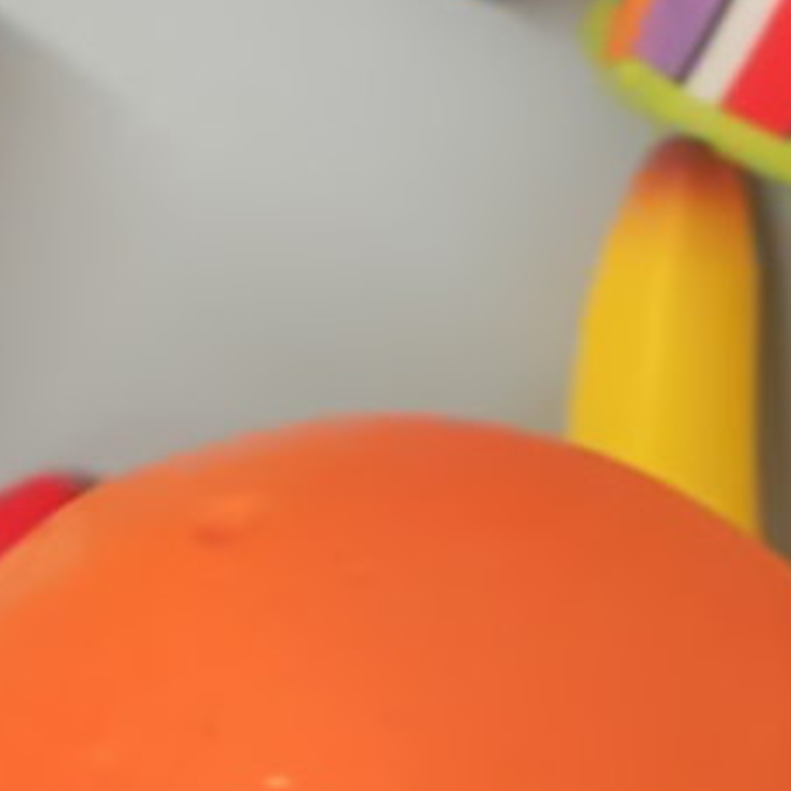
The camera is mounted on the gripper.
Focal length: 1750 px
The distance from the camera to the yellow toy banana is 12.4 inches.
